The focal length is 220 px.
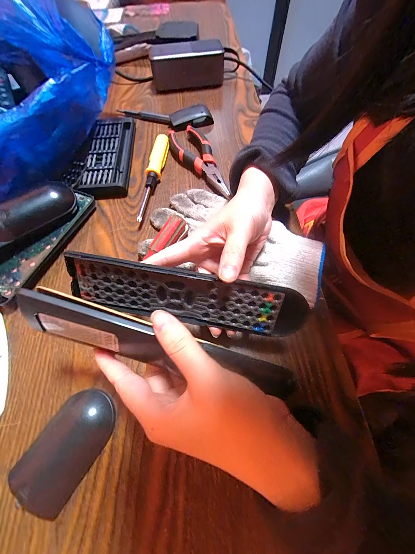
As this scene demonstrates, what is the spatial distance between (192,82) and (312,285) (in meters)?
0.422

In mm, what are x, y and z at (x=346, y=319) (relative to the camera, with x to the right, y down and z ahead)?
(228, 70, 364)

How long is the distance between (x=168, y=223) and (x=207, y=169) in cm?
11.7

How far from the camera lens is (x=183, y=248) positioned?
0.646 feet

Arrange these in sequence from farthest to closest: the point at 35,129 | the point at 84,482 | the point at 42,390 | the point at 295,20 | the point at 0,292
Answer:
the point at 295,20
the point at 35,129
the point at 0,292
the point at 42,390
the point at 84,482

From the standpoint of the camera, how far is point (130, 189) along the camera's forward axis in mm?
302

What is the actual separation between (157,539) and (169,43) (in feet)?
2.040

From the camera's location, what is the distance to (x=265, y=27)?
1147 mm

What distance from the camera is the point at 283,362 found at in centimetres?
20.6

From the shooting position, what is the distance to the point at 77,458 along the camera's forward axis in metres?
0.174

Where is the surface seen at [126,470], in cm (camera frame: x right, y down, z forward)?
(-6.3, 15.0, 17.3)

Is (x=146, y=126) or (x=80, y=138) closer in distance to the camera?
(x=80, y=138)

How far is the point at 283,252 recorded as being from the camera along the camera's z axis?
0.243m

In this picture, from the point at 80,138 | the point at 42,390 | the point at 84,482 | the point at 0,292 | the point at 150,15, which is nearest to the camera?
the point at 84,482

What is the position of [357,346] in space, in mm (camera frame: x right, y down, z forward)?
(236, 109, 348)

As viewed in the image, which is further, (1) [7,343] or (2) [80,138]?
(2) [80,138]

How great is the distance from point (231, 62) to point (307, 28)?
4.964 ft

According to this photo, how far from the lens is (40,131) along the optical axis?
0.263 meters

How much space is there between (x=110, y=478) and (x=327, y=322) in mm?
228

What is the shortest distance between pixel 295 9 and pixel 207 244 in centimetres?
180.3

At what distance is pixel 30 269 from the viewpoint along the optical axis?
234mm

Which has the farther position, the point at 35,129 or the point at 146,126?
the point at 146,126

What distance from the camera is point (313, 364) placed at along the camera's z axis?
0.670ft
